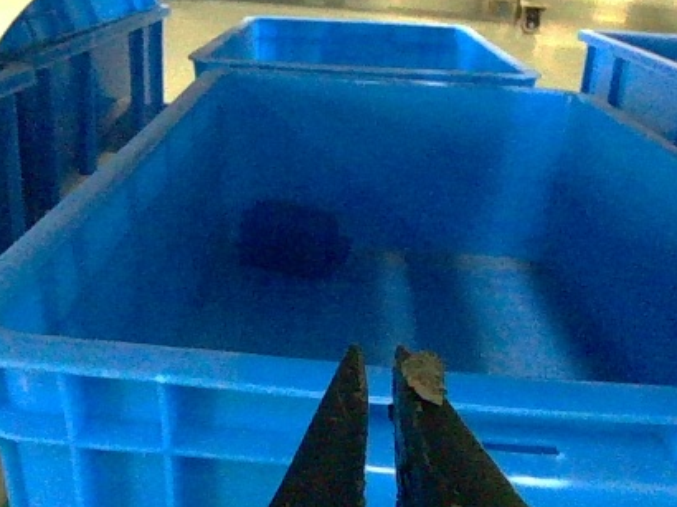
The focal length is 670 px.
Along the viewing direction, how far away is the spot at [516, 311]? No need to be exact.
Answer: ~53 centimeters.
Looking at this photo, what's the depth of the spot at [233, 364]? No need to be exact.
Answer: ~17 centimeters.
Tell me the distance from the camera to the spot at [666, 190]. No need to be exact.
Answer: ~40 centimeters.
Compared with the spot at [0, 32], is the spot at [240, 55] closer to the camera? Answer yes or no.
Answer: No.
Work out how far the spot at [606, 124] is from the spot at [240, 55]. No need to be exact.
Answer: ~49 centimeters.
